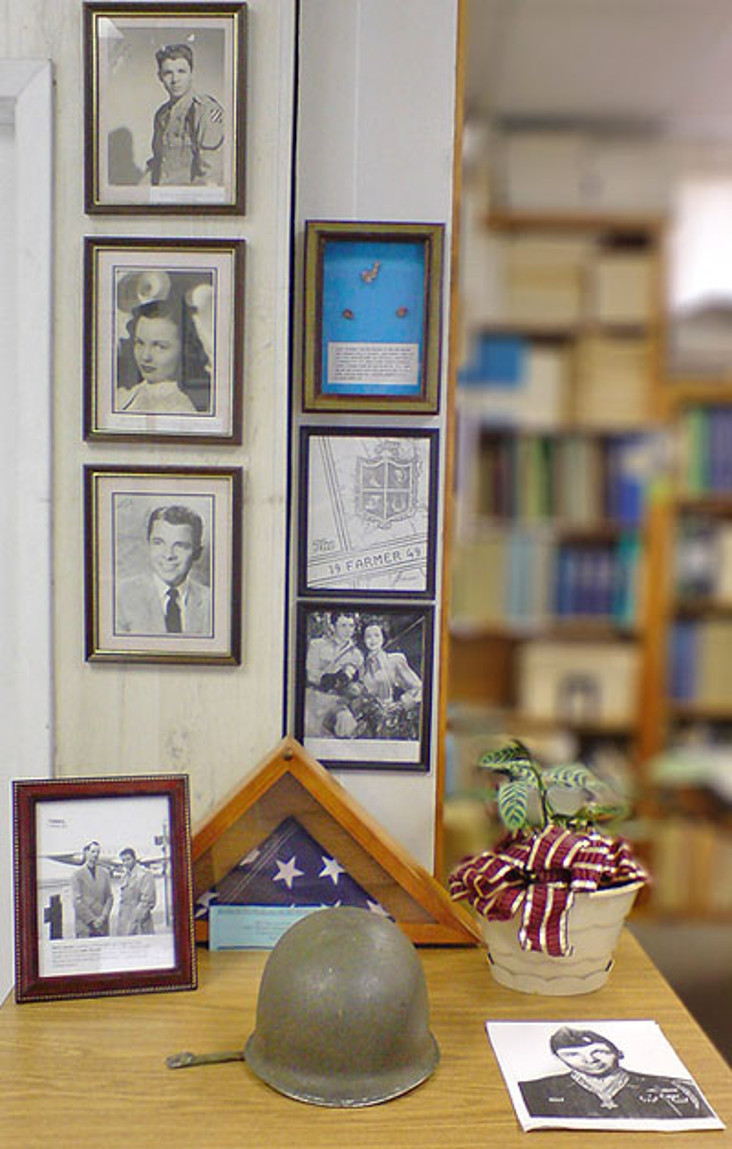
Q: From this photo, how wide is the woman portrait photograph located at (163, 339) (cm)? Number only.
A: 25.7
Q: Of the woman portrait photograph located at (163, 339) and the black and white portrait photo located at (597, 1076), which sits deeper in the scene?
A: woman portrait photograph
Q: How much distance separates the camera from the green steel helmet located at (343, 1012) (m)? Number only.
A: 2.196
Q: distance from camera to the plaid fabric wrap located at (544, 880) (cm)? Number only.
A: 244.7
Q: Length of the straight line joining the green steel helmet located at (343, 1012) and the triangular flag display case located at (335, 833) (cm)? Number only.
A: 45.1
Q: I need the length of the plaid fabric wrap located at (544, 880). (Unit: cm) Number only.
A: 28.0
